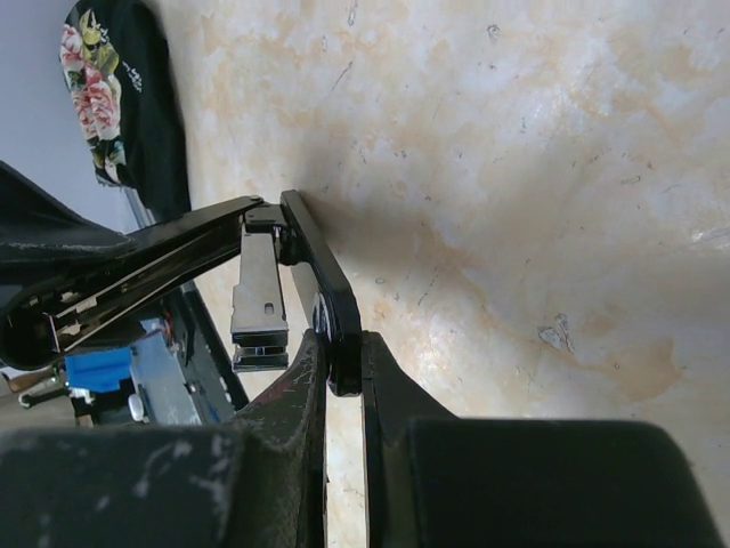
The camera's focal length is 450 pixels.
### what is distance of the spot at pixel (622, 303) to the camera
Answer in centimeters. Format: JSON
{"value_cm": 11.9}

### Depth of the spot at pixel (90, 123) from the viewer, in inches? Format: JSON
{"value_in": 21.7}

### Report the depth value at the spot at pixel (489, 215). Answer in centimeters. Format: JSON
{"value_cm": 14.9}

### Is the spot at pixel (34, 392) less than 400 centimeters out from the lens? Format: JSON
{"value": true}

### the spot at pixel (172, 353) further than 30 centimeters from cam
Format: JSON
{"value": true}

